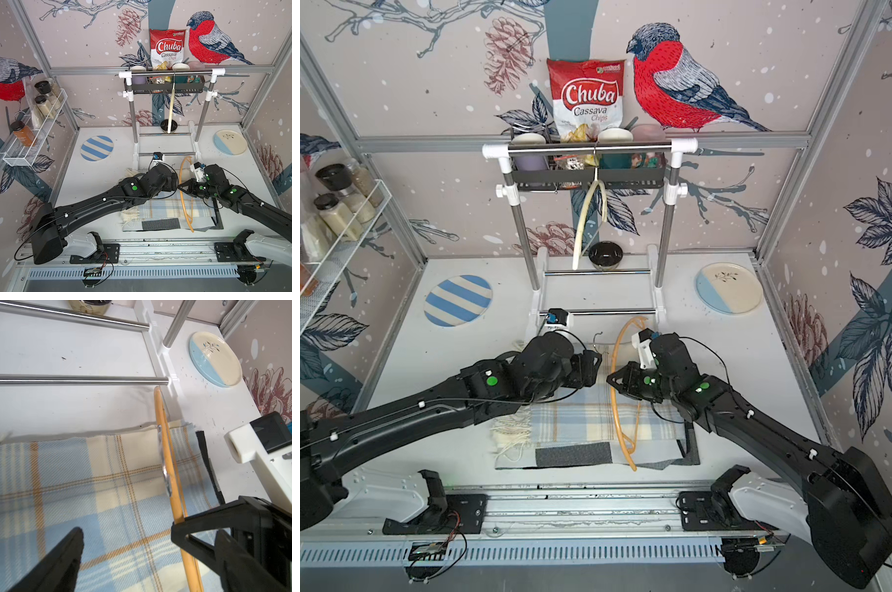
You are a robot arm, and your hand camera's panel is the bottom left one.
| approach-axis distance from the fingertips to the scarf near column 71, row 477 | 13.4 centimetres |
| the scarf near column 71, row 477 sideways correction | Left by 11.7 centimetres |
